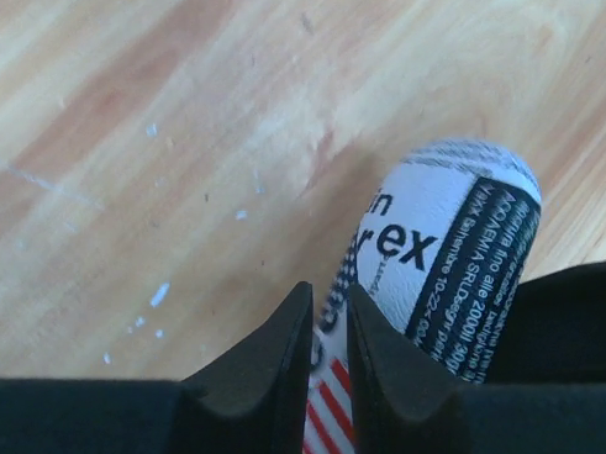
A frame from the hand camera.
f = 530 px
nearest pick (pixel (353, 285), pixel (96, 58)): pixel (353, 285)
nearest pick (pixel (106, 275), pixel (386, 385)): pixel (386, 385)
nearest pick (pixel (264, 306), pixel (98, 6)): pixel (98, 6)
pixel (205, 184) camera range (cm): 18.1
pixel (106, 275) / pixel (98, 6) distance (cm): 8.3
